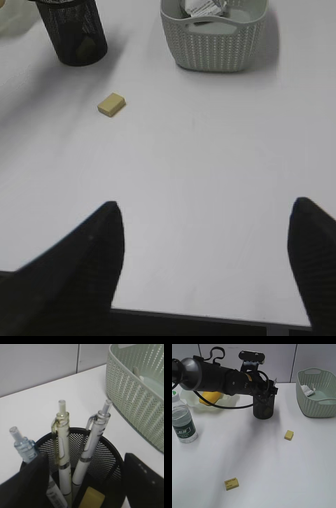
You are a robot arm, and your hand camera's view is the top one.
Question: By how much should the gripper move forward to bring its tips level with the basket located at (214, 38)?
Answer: Around 0.386 meters forward.

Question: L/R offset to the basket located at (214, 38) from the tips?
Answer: About 0.015 meters to the right, I think.

